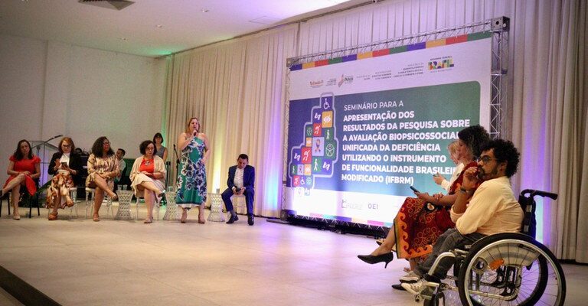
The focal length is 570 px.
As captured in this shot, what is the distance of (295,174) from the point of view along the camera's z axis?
859 centimetres

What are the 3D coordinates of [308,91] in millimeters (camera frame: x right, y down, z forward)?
(224, -923, 8523)

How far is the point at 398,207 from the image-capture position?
22.7ft

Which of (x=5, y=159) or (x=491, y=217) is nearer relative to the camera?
(x=491, y=217)

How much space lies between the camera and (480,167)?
318cm

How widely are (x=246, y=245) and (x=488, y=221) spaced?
3377 mm

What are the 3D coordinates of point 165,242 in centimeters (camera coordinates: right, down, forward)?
(-133, 93, 592)

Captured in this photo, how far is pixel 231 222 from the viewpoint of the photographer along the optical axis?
8234 mm

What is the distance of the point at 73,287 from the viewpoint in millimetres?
3604

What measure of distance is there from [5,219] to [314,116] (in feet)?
14.4

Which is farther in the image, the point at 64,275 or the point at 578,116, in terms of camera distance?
the point at 578,116

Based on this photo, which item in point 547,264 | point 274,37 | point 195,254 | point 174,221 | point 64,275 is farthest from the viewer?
point 274,37

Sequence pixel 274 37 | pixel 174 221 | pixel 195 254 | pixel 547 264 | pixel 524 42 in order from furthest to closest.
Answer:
pixel 274 37, pixel 174 221, pixel 524 42, pixel 195 254, pixel 547 264

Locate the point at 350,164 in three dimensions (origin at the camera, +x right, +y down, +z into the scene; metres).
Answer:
(0.76, 0.15, 7.72)

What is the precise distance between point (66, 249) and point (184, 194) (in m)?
2.79

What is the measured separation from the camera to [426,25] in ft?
23.7

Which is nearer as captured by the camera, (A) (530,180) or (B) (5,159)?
(A) (530,180)

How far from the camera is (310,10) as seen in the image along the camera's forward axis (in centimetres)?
841

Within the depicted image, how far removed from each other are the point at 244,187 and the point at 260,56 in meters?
2.77

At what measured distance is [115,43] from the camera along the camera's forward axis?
38.8 feet

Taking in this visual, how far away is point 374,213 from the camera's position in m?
7.25

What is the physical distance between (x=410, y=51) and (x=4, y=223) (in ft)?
17.7

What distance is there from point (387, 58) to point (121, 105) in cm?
753
